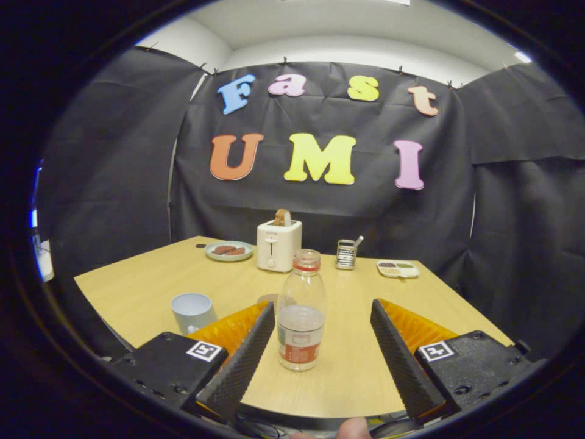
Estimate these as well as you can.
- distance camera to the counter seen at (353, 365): 8.6 in
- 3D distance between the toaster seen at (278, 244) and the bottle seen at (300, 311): 17.1 in
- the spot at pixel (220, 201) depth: 42.9 in
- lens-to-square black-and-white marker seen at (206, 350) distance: 2.6 in
